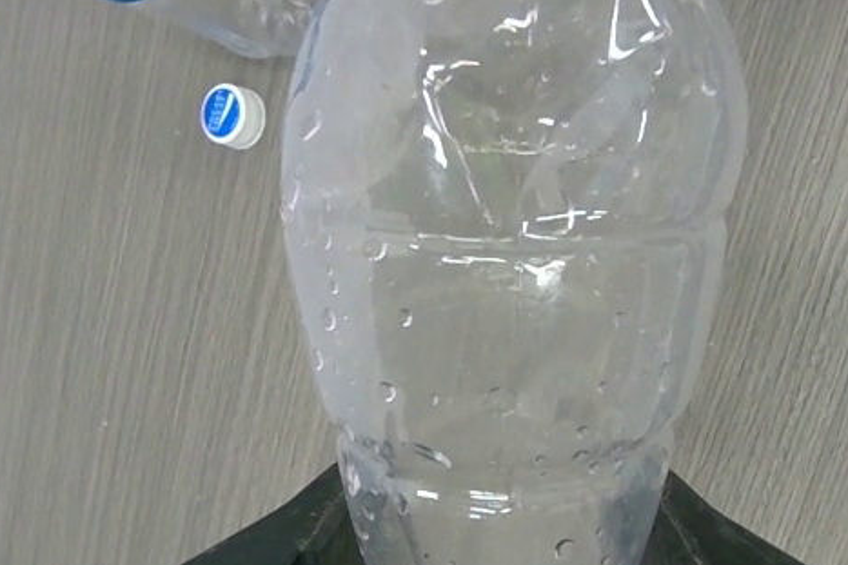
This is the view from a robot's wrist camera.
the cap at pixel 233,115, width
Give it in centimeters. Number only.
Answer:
3.3
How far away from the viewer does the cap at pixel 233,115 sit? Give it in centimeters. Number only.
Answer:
38.8
